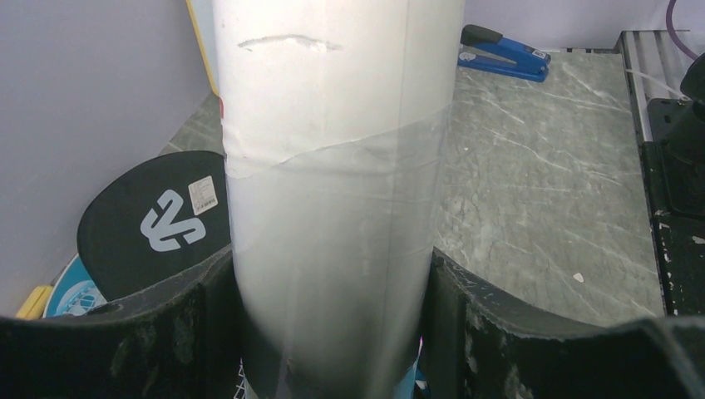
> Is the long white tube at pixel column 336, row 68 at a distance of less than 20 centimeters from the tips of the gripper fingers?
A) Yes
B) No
A
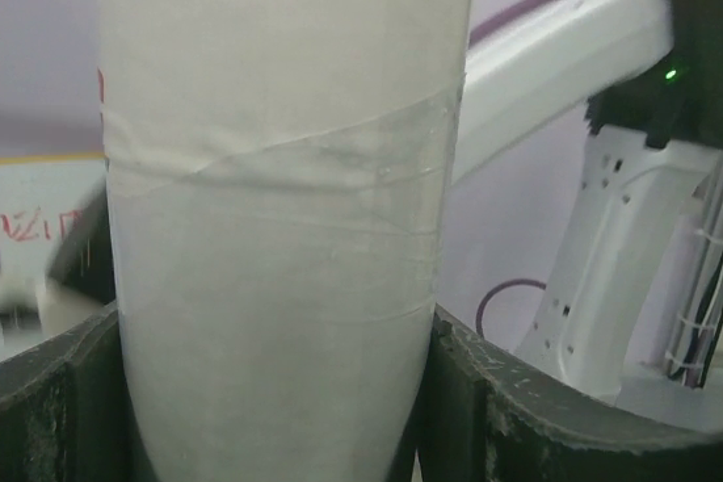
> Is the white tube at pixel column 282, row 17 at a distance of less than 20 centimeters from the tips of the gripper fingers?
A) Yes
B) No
A
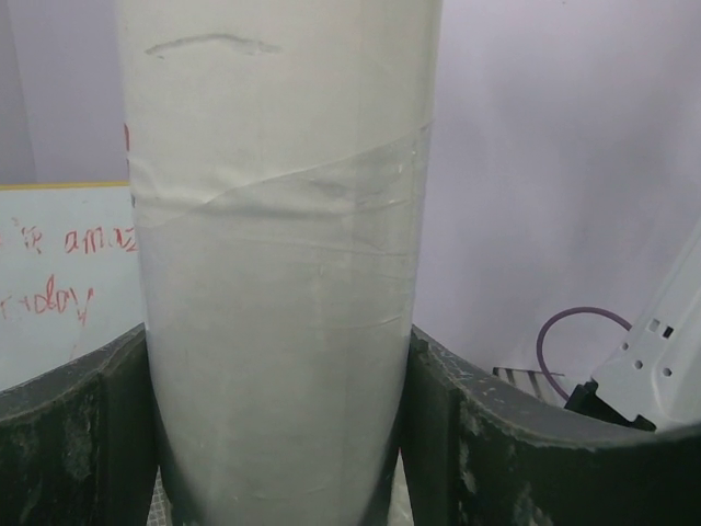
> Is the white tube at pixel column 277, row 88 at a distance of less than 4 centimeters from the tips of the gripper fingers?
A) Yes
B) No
B
